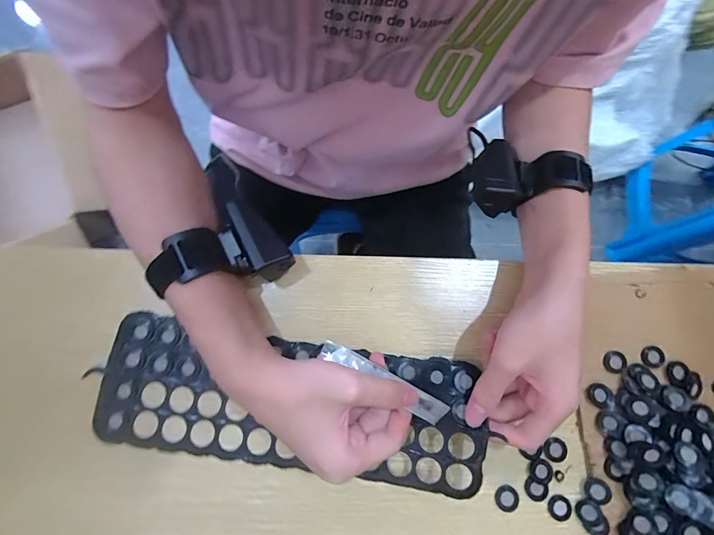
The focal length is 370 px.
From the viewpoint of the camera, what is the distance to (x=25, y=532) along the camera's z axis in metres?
0.304

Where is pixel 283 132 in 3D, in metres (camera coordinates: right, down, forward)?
(-0.078, -0.144, 0.391)

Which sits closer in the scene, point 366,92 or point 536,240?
point 536,240

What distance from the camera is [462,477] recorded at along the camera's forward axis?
0.988 feet

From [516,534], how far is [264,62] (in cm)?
42.5

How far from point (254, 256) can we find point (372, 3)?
189mm

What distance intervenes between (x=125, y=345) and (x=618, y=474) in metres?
0.413

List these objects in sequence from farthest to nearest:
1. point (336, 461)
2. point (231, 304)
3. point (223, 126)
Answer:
point (223, 126)
point (231, 304)
point (336, 461)

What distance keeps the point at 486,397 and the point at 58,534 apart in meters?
0.357

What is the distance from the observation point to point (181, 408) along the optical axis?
30.4 cm

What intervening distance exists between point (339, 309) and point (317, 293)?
23 mm

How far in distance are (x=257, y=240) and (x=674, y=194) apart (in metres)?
1.420

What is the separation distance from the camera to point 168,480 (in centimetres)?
29.6

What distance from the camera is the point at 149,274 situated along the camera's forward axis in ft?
0.898

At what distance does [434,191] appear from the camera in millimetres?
559

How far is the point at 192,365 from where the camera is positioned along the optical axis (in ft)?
1.018

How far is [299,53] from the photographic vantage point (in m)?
0.270

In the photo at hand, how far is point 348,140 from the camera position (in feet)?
1.309

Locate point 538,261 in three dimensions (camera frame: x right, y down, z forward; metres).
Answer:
(0.140, -0.005, 0.282)

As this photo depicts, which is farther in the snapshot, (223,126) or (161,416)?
(223,126)

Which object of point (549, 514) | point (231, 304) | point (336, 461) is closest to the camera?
point (336, 461)

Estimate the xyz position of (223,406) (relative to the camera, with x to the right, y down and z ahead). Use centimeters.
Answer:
(-10.8, 11.2, 30.4)

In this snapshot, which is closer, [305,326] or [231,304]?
[231,304]
